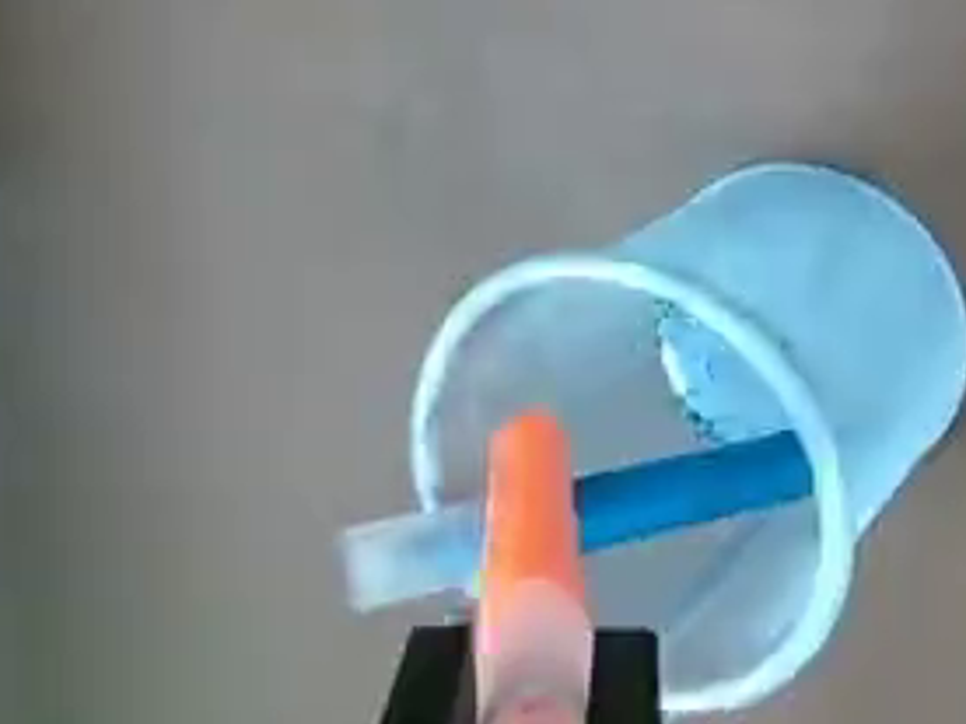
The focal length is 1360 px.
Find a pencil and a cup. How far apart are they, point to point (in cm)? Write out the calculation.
Pencil: at (526, 564), depth: about 16.8 cm
Cup: at (852, 320), depth: about 26.0 cm
Offset across the image: about 6.1 cm
Depth offset = 26.0 - 16.8 = 9.2 cm
Distance = sqrt(offset across the image^2 + depth offset^2) = sqrt(6.1^2 + 9.2^2) = 11.0 cm
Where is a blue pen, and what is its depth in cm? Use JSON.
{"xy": [656, 501], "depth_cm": 22.1}
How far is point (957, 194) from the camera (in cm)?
30.0
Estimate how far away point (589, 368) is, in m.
0.282
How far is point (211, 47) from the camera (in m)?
0.396
